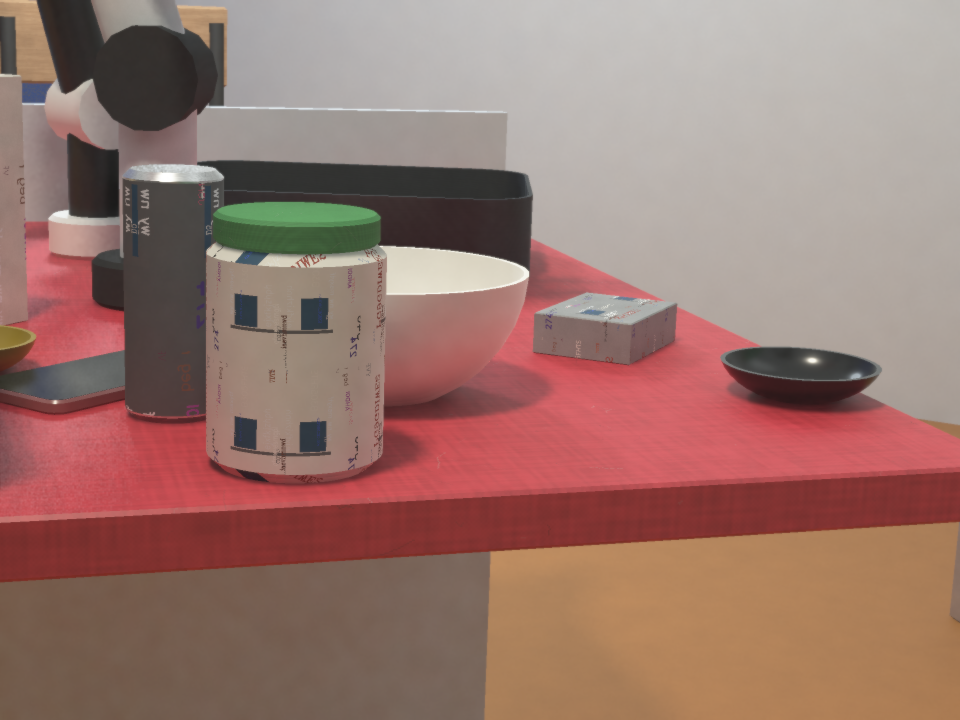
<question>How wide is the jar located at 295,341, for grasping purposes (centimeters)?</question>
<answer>Around 8.4cm</answer>
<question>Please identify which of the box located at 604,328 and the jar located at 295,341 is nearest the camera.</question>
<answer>The jar</answer>
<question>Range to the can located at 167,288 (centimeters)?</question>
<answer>Around 83.5cm</answer>
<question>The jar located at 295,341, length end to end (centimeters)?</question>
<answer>Around 13.7cm</answer>
